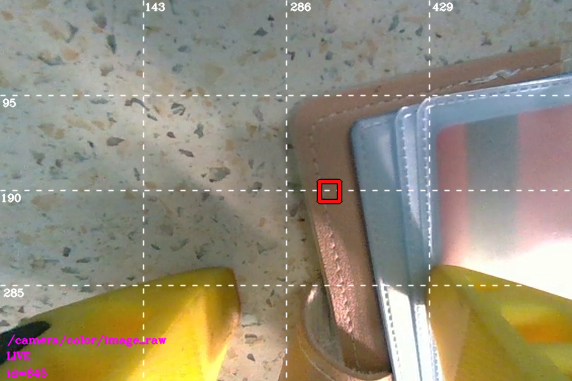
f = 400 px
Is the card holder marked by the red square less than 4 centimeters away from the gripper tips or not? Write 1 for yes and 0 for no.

1

